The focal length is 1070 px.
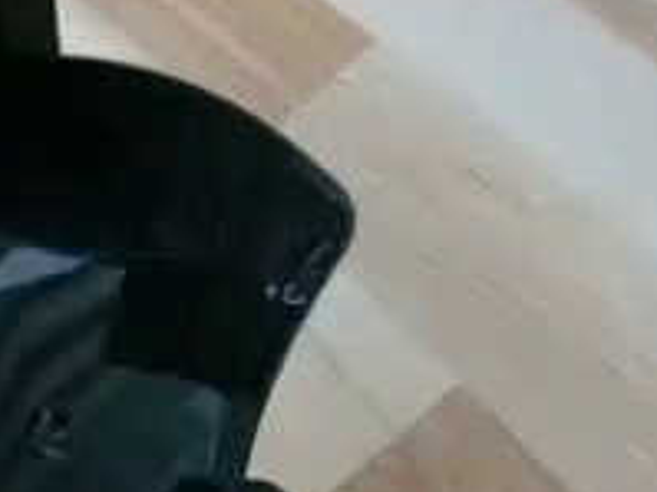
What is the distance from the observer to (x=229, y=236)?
124 mm

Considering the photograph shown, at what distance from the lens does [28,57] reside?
121 millimetres

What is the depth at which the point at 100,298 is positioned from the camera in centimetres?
12.5

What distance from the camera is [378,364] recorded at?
21.8 centimetres

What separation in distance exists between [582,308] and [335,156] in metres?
0.063

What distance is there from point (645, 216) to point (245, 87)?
3.65 inches

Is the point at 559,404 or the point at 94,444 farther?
the point at 559,404

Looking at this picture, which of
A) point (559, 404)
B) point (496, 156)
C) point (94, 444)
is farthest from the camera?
point (496, 156)

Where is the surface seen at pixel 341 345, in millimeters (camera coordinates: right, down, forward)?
(2, 20, 222)

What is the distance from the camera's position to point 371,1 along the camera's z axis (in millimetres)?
261

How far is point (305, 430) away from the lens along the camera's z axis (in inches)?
8.43

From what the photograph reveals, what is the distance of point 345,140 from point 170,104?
124 millimetres

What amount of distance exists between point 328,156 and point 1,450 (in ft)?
0.432

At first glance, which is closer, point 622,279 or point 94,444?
point 94,444

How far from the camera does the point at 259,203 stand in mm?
124

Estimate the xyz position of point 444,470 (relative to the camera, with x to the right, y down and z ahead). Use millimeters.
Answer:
(21, 42, 205)

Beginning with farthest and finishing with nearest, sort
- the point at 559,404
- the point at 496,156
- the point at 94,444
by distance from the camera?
the point at 496,156 > the point at 559,404 > the point at 94,444

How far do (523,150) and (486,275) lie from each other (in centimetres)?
2.9

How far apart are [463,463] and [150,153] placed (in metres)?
0.107

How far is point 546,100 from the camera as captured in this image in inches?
9.43

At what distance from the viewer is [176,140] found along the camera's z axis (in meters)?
0.123

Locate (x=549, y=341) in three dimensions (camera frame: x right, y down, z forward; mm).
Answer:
(41, 19, 214)

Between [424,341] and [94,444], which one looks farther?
[424,341]
